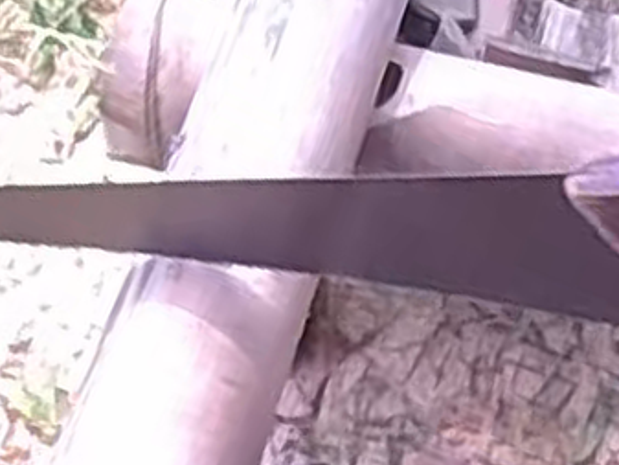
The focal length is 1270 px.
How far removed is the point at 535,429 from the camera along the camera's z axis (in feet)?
2.155

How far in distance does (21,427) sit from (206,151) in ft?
0.821

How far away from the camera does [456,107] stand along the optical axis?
0.583m

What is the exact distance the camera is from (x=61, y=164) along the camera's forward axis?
765 mm

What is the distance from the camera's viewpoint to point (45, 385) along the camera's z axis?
2.322 feet

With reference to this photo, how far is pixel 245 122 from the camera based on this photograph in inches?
20.47

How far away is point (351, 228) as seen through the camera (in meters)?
0.434

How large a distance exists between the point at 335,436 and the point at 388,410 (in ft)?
0.100

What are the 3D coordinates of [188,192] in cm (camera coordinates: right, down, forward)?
(-4.0, -1.4, 45.1)

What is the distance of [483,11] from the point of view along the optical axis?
29.92 inches

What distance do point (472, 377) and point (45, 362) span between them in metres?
0.228

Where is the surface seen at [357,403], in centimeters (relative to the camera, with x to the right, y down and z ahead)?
(2.6, 9.0, 67.8)

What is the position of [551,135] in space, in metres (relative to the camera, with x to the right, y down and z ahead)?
(0.111, -0.045, 0.574)

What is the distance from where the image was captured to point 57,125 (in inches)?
30.82

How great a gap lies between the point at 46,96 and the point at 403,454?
31.3 centimetres

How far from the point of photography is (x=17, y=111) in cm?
79.7
